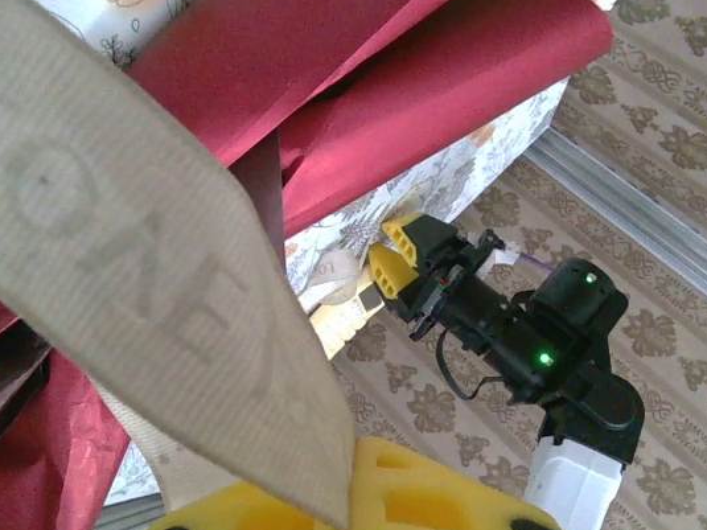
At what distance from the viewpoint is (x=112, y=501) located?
1.672ft

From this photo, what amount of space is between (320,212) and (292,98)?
0.201 ft

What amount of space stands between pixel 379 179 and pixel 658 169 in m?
0.586

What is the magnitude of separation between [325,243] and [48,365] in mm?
278

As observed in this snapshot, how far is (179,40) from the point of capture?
169mm

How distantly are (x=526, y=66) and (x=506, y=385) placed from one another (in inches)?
12.77

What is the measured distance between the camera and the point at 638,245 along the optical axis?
739mm

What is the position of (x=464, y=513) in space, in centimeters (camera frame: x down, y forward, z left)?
(3.2, 6.7, -1.4)

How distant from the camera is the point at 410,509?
0.072 m

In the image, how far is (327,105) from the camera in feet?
0.587

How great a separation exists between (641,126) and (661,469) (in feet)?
1.419

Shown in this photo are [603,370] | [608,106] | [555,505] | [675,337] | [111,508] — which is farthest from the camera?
[675,337]

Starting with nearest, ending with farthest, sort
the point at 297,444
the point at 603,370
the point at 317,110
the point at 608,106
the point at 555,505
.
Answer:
the point at 297,444 < the point at 317,110 < the point at 555,505 < the point at 603,370 < the point at 608,106

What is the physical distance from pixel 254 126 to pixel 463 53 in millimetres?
85

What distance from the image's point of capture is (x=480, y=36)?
196mm

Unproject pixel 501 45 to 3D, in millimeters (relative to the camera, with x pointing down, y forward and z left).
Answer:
(-83, 196, -56)

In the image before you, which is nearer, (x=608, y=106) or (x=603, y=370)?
(x=603, y=370)

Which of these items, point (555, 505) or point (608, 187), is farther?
point (608, 187)

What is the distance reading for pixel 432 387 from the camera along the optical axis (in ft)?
2.350

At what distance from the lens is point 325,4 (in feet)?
0.515

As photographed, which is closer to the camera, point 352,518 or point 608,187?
point 352,518

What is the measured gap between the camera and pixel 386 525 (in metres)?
0.063

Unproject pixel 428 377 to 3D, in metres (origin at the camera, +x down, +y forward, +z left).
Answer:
(0.158, 0.721, -0.105)
